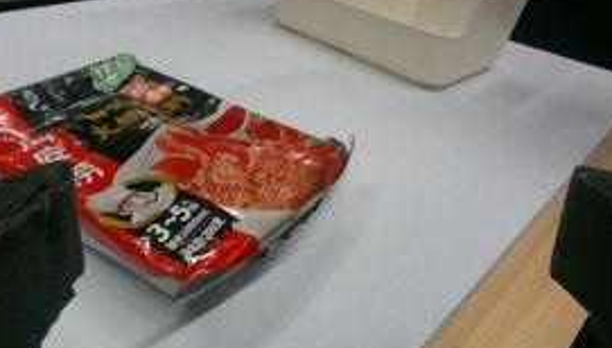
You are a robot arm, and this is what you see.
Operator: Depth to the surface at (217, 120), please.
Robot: 12.0 inches
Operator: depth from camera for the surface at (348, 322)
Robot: 8.7 inches
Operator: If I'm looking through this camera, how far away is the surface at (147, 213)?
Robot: 8.2 inches
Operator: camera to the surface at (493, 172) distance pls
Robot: 13.5 inches
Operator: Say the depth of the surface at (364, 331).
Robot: 8.6 inches
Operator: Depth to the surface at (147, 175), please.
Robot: 9.2 inches
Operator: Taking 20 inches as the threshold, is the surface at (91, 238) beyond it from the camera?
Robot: nope
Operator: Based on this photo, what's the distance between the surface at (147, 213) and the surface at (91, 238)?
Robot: 1.2 inches
